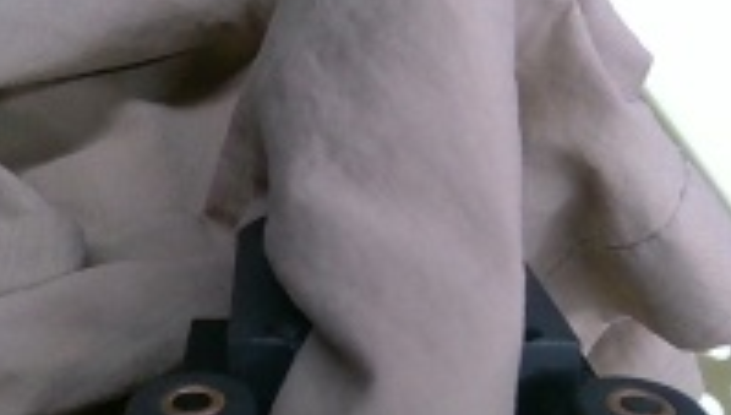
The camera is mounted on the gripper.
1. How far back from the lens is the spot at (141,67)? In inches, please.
Roughly 6.1 in from the viewpoint.
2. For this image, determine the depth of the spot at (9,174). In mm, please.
About 130 mm.
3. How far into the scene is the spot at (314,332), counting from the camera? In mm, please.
The camera is 82 mm from the spot at (314,332).
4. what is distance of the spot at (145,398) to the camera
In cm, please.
Its depth is about 7.3 cm.
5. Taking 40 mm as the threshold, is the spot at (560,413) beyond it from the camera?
Yes
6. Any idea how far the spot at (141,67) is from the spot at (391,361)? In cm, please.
Around 10.1 cm, point to point.
